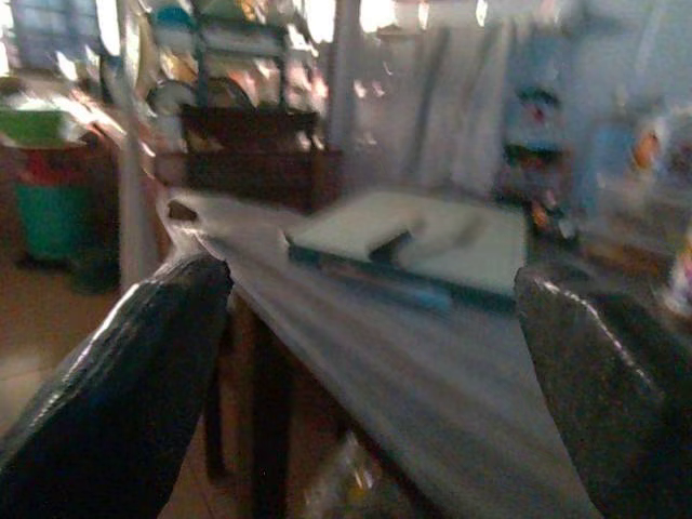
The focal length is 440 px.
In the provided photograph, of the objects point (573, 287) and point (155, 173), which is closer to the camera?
point (573, 287)

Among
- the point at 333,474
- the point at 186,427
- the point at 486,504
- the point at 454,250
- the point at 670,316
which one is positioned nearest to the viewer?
the point at 186,427

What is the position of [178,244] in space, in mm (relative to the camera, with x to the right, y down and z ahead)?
(-374, -15, 982)

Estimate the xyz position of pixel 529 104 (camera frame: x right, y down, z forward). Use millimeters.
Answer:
(320, -257, 767)

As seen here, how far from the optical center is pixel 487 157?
2.989 feet

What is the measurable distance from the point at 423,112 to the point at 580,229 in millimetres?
544

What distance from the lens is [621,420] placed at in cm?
6.5

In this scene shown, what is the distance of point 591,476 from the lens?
72 mm

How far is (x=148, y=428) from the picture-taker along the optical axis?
0.212 ft

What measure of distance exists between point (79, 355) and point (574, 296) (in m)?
0.08

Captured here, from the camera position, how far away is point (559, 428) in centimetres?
8.1

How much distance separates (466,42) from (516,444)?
877 millimetres

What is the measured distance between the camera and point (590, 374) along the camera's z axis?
0.234ft

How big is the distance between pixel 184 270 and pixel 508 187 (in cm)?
80.6

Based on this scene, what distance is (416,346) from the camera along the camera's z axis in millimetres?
372

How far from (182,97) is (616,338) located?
1242 millimetres

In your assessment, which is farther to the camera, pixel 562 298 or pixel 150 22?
pixel 150 22

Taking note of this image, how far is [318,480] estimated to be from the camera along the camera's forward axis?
0.99 metres

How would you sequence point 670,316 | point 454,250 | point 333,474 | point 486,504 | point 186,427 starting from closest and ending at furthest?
point 186,427 < point 486,504 < point 670,316 < point 454,250 < point 333,474

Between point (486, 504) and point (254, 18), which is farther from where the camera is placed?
point (254, 18)

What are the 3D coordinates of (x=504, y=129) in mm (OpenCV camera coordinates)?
(315, -244, 877)

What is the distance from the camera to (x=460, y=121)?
95.9 centimetres

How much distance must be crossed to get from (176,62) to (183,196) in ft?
1.17
